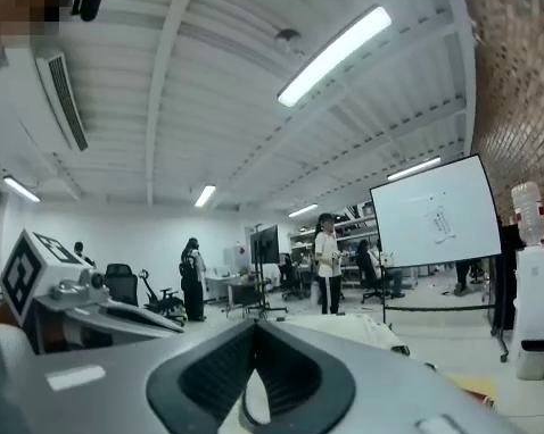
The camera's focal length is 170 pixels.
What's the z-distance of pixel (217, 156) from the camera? About 292 cm.
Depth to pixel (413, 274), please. Its depth is about 324 cm.
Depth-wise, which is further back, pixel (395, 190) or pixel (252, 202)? Looks like pixel (252, 202).
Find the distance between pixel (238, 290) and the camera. Depth: 378 cm.
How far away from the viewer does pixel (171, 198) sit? Looks like 411 cm.
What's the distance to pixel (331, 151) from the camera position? The camera is 321 cm from pixel (331, 151).
